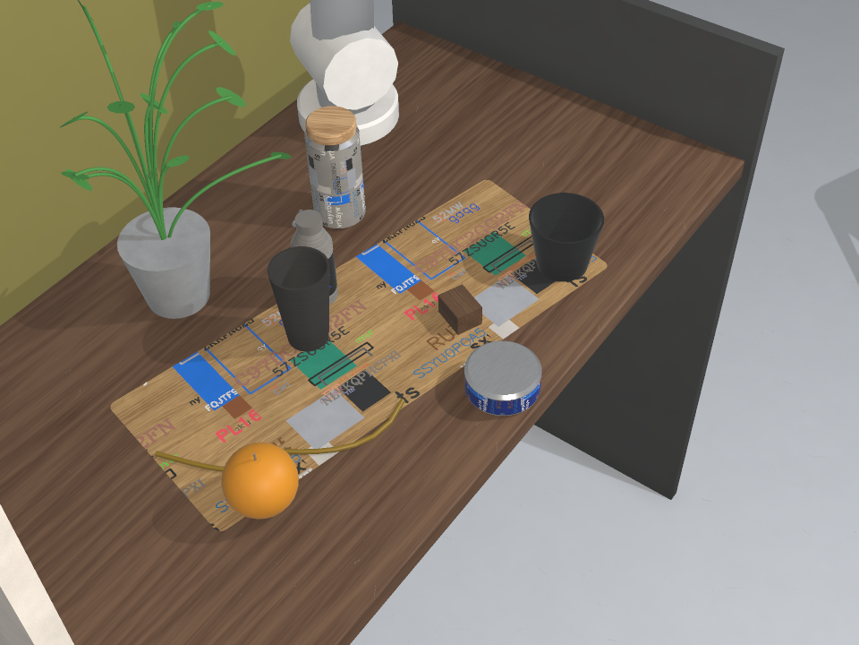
Say whether point (474,403) is located less than 2 feet from the camera that shot this. Yes or no? No
Say the depth of the can seen at (502,378). Use feet. Approximately 4.1 feet
How far from the camera would you say the jar seen at (335,166) is, in feet? Approximately 4.5 feet
What is the distance between the cup seen at (303,303) and the jar seen at (335,166), measured point to point, in feet? Approximately 0.7 feet
